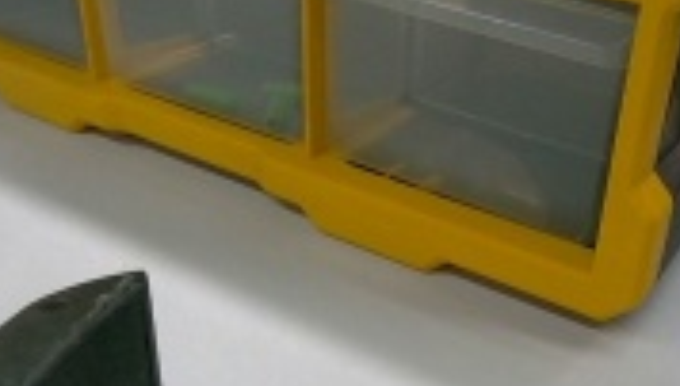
By my estimate, the spot at 380,372 is 24.8cm from the camera.
The spot at 143,43 sits 36.6cm from the camera.
Between the spot at 55,376 and the spot at 273,59, the more distant from the lens is the spot at 273,59.
